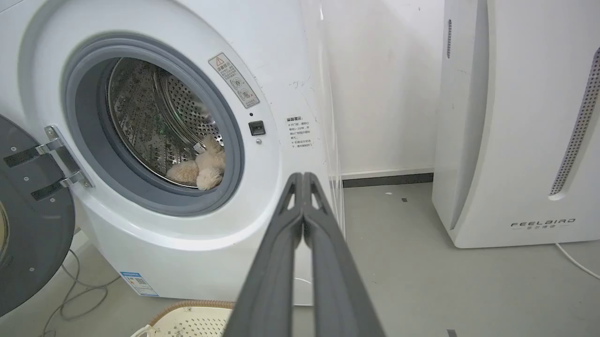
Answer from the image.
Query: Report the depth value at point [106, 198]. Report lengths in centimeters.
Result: That's 49.6 centimeters.
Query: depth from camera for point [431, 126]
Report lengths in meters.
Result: 0.806 meters, roughly.
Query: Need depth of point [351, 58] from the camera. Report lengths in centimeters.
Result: The depth is 74.4 centimeters.
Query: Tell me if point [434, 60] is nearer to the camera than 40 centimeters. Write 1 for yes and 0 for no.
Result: 0
